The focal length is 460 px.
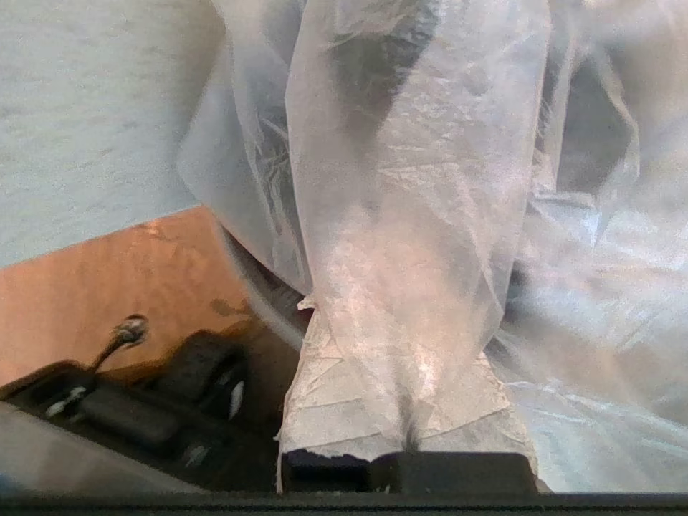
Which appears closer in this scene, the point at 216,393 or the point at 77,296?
the point at 216,393

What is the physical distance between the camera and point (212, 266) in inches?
24.08

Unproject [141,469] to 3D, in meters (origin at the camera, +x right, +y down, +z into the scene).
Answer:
(-0.175, 0.183, 0.395)

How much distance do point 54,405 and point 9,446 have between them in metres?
0.061

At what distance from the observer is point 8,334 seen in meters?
0.772

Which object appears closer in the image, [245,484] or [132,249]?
[245,484]

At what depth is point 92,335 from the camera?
71.7cm

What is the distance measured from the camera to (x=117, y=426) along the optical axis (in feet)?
1.365

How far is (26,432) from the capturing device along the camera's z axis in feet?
1.375

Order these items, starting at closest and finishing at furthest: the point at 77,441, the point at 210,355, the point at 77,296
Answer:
the point at 77,441 → the point at 210,355 → the point at 77,296

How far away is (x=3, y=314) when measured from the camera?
760 mm

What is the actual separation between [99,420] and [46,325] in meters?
0.412

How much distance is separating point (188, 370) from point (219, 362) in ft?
0.118

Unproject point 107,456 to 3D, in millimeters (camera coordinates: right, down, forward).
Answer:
(-208, 175, 402)

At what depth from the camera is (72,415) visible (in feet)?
1.388

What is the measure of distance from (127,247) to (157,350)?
0.158 metres

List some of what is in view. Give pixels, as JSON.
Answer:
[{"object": "bag", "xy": [633, 236]}]

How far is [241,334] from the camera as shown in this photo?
2.055 ft
